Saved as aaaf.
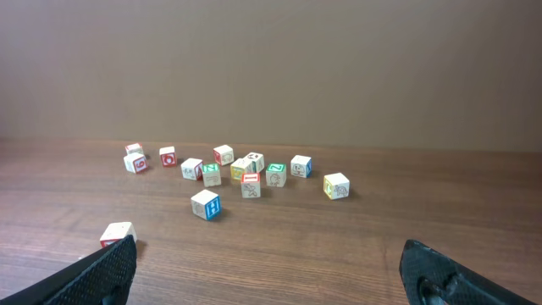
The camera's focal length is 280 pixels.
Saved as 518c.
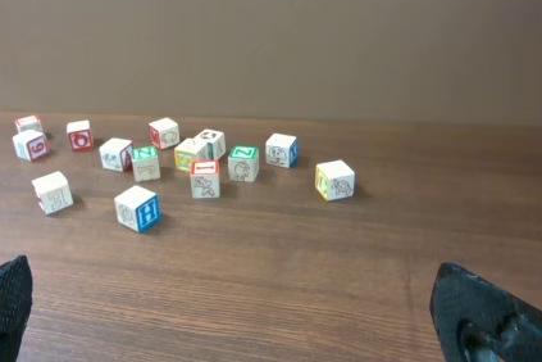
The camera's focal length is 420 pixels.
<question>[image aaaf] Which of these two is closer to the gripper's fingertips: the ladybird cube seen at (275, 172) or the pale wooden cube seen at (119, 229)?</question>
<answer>The pale wooden cube</answer>
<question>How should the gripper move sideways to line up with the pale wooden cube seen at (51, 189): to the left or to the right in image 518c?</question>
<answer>Left</answer>
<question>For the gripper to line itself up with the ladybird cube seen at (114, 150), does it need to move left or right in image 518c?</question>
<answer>Left</answer>
